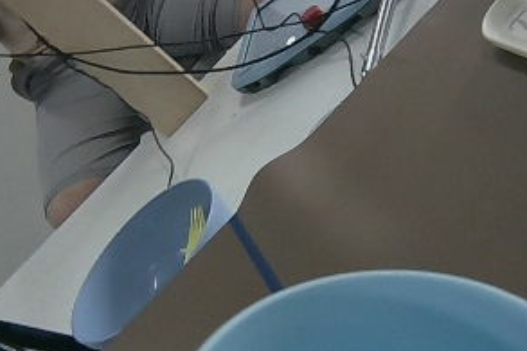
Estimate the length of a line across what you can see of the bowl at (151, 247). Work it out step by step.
Physical size ≈ 18.9 cm
Edge pixels: (72, 327), (211, 189)
Size in pixels = sqrt((211 - 72)^2 + (327 - 189)^2) = 196 px
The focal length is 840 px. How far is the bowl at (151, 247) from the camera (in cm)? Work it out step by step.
Distance = focal length * physical size / size in pixels = 840 * 18.9 / 196 = 81.0 cm
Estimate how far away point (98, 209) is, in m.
1.288
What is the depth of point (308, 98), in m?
1.028
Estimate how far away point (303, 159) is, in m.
0.697
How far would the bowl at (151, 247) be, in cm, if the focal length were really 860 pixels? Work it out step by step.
Distance = focal length * physical size / size in pixels = 860 * 18.9 / 196 = 82.9 cm
